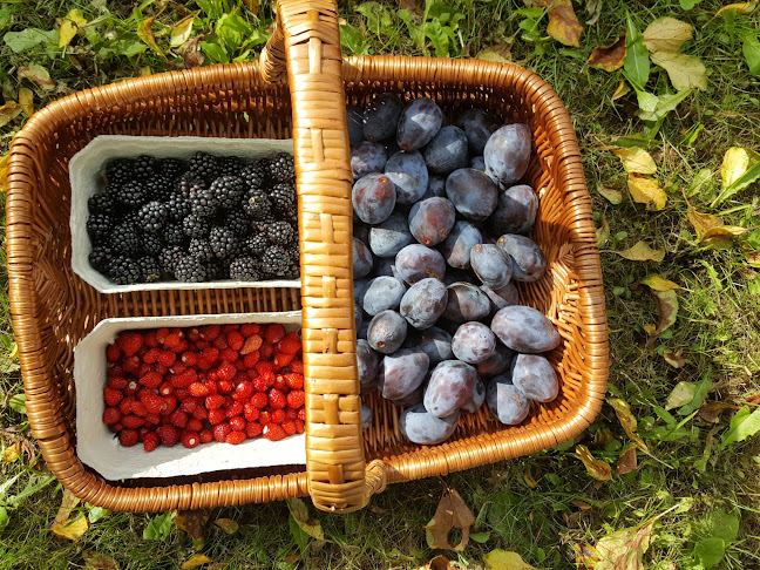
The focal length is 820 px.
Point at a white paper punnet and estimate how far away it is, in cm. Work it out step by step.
Position in the image: (175, 456)
Edges: (76, 398), (304, 438)
Size in the image = sqrt((304 - 76)**2 + (438 - 398)**2) = 231 px
Actual size ~ 16.5 cm
Depth = focal length * actual size / size in the image = 820 * 16.5 / 231 = 58.6 cm
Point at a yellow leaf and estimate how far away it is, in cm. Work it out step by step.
Position in the image: (628, 421)
Edges: (613, 398), (644, 452)
Size in the image = sqrt((644 - 613)**2 + (452 - 398)**2) = 62 px
Actual size ~ 4.9 cm
Depth = focal length * actual size / size in the image = 820 * 4.9 / 62 = 64.8 cm
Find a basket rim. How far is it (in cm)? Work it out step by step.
Position in the image: (292, 483)
Edges: (15, 314), (597, 253)
Size in the image = sqrt((597 - 15)**2 + (314 - 253)**2) = 585 px
Actual size ~ 39.4 cm
Depth = focal length * actual size / size in the image = 820 * 39.4 / 585 = 55.2 cm
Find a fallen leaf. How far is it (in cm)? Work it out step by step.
Position in the image: (449, 521)
Edges: (441, 548), (457, 493)
Size in the image = sqrt((457 - 441)**2 + (548 - 493)**2) = 57 px
Actual size ~ 4.5 cm
Depth = focal length * actual size / size in the image = 820 * 4.5 / 57 = 64.7 cm
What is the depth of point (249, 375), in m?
0.622
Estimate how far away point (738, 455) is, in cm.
67.6
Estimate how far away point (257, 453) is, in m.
0.593
